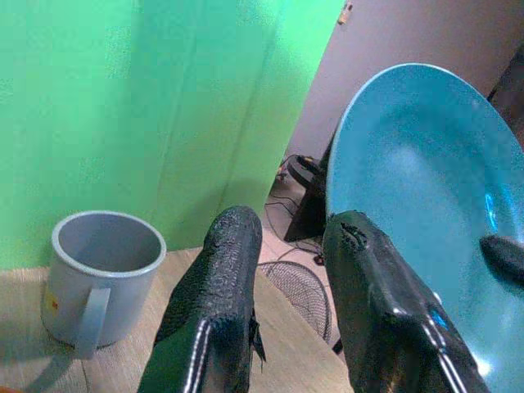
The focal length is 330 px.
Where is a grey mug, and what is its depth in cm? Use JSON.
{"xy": [101, 273], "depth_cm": 24.6}
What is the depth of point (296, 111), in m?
0.44
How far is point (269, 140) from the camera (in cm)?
44.0
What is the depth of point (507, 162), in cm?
26.5
